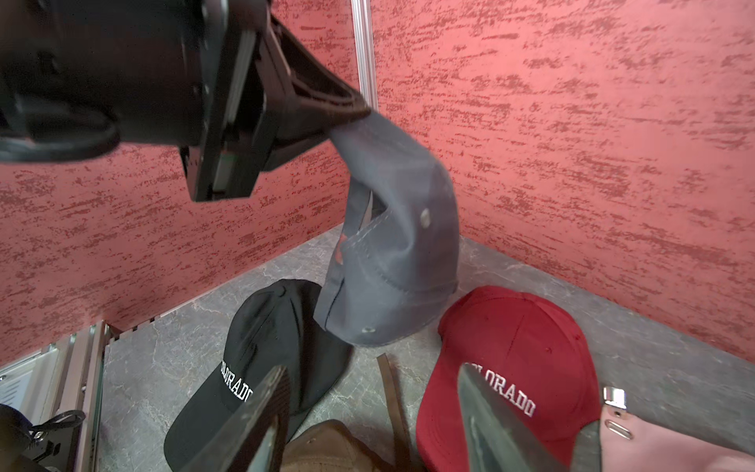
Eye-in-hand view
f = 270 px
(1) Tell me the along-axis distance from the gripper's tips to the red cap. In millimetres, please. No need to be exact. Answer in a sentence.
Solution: The remaining forward travel before the fingers are even with the red cap is 164 mm.
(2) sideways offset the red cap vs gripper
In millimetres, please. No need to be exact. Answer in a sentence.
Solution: To be in line with the red cap, the fingertips should slide 154 mm to the right.
